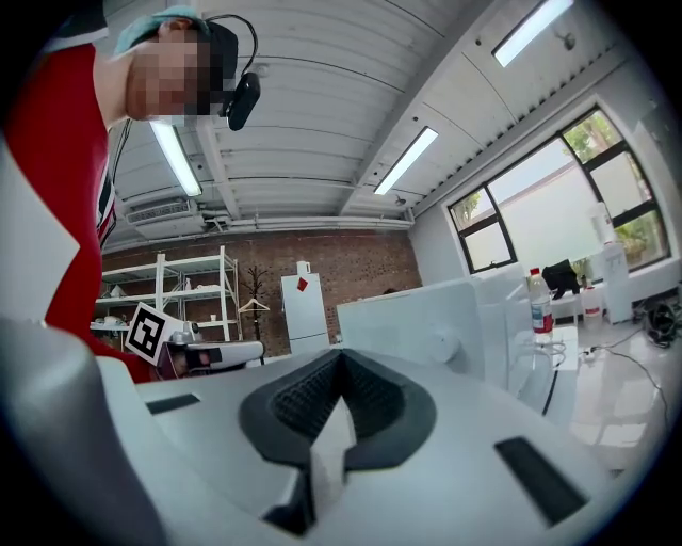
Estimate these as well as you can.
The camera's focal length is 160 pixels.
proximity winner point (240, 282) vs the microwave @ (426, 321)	the microwave @ (426, 321)
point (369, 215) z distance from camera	3.49 m
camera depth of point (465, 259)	2.64 m
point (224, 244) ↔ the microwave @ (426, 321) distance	3.09 m
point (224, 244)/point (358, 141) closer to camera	point (358, 141)
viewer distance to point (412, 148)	1.43 m
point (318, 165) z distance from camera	1.94 m
